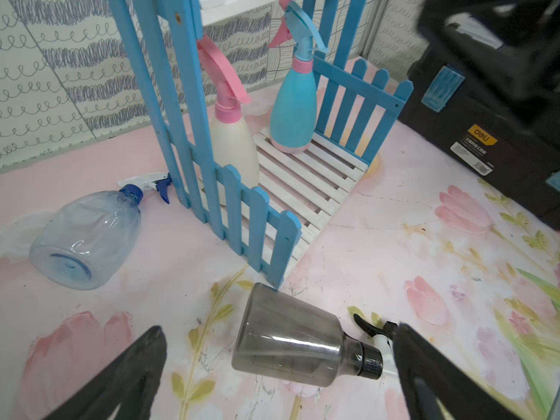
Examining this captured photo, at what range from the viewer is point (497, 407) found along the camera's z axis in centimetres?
5.9

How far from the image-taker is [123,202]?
31.3 cm

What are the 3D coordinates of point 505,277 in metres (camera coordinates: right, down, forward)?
(0.365, 0.102, 0.386)

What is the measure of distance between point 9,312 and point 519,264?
2.429 feet

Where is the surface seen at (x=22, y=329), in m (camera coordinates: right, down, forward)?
(-0.301, 0.131, 0.277)

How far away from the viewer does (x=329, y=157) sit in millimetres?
457

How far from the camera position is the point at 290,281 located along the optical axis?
34.3 cm

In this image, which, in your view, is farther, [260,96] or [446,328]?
[260,96]

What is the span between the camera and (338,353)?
0.794ft

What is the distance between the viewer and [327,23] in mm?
357

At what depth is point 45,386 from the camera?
25.4 cm

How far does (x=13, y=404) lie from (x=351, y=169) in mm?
525

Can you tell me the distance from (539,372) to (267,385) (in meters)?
0.360

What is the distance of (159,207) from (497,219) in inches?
24.07

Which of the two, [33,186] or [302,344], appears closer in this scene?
[302,344]

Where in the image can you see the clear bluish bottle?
(86, 237)

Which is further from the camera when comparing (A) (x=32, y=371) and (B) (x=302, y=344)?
(A) (x=32, y=371)

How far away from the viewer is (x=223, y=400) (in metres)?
0.265
